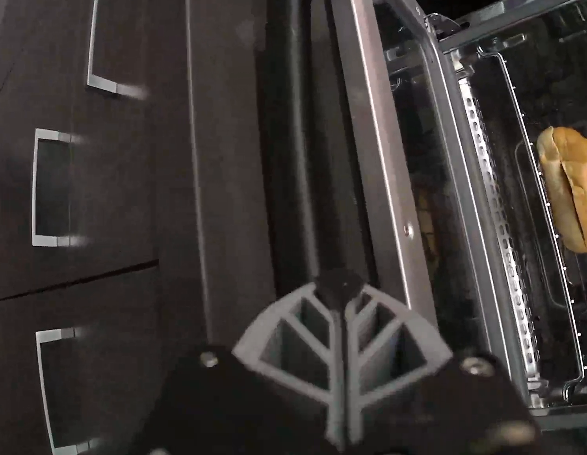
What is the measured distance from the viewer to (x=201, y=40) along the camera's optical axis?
20.1 centimetres

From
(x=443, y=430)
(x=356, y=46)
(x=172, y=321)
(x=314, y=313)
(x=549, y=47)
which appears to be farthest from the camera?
(x=549, y=47)

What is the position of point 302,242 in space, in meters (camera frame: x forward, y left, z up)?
(0.197, -0.004, -0.008)

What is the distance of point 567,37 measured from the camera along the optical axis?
11.93 inches

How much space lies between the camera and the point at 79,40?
12.94 inches

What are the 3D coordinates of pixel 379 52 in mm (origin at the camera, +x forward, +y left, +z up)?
(183, -43, 89)

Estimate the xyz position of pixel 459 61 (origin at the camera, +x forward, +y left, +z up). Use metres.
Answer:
(0.337, -0.159, 0.160)

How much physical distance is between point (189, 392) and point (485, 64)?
0.402 m

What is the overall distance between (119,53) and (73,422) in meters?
0.289

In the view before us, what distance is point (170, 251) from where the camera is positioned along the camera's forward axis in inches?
7.63

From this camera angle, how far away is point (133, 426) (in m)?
0.229

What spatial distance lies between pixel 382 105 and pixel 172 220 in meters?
0.117

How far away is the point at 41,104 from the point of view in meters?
0.404

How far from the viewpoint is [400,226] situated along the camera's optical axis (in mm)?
162

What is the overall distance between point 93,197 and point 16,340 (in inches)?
11.77

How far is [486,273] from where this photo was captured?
0.937ft

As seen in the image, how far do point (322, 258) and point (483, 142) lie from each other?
274 mm

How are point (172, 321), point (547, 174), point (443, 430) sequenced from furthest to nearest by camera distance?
point (547, 174), point (172, 321), point (443, 430)

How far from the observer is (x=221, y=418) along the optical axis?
0.067m

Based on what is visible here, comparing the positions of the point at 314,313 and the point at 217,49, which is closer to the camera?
the point at 314,313

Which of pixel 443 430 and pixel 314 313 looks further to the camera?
pixel 314 313

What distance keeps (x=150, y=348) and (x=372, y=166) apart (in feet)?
0.495

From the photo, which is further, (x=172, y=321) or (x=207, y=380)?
(x=172, y=321)
